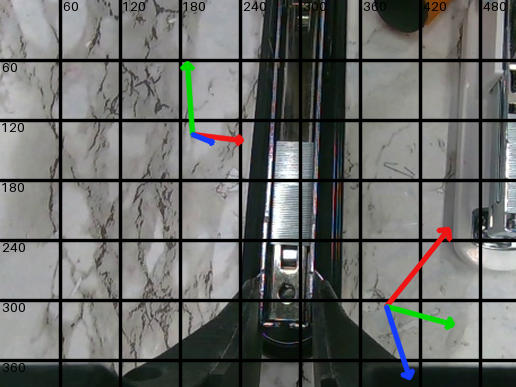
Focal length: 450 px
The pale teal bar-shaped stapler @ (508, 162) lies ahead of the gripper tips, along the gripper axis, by 2.9 cm.
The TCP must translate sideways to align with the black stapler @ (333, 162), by 1.5 cm right.
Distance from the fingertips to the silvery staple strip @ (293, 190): 3.4 cm.
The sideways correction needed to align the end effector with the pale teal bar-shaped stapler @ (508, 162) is 7.2 cm right.
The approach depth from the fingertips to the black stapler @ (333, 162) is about 3.1 cm.
